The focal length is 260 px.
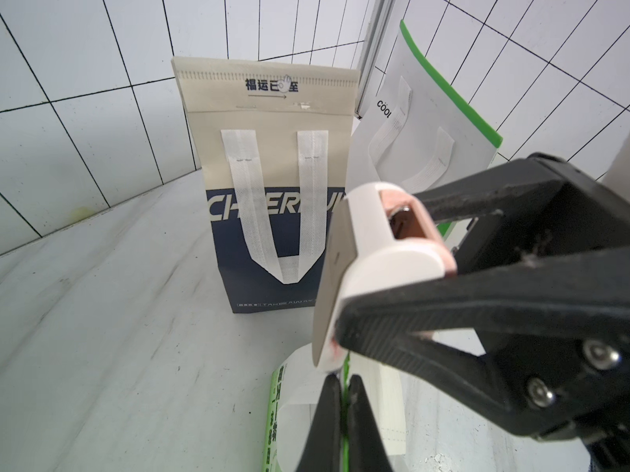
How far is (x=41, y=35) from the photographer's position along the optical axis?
0.264 metres

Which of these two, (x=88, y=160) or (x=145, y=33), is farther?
(x=88, y=160)

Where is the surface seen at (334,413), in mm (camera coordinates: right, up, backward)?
(6, -47, -74)

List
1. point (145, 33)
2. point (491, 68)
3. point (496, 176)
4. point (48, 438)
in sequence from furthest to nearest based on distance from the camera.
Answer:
point (491, 68)
point (145, 33)
point (48, 438)
point (496, 176)

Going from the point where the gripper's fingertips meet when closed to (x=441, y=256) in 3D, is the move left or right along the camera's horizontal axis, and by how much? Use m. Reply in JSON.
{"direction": "right", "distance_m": 0.024}

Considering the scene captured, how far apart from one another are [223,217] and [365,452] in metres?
0.207

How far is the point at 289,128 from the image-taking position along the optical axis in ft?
0.683

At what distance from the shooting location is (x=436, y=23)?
1.741 feet

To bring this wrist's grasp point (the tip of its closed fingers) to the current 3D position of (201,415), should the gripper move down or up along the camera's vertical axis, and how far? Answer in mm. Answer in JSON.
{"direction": "down", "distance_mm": 120}

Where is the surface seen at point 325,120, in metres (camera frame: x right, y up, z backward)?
(0.010, 0.085, -0.208)

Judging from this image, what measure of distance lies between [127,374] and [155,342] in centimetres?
3.4

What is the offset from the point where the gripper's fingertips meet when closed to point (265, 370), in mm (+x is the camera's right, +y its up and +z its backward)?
(-65, -96, -220)

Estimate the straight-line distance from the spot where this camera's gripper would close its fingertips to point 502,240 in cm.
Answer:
8.1

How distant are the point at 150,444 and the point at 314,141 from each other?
300 millimetres

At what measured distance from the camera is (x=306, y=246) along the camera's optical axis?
253 millimetres

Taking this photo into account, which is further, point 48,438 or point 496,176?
point 48,438

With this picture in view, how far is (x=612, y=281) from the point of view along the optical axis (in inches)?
2.16

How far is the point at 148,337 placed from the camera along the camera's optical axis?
0.310 meters

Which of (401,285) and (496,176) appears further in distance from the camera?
(496,176)

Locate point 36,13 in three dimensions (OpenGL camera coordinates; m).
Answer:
(-0.238, 0.179, -0.255)

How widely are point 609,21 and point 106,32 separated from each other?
27.00 inches

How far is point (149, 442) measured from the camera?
263mm

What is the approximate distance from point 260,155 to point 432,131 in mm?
196

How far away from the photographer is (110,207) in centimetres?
40.7

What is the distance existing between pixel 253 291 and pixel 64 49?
28.3cm

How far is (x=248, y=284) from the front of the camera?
284mm

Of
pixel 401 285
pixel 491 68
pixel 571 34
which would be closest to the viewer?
pixel 401 285
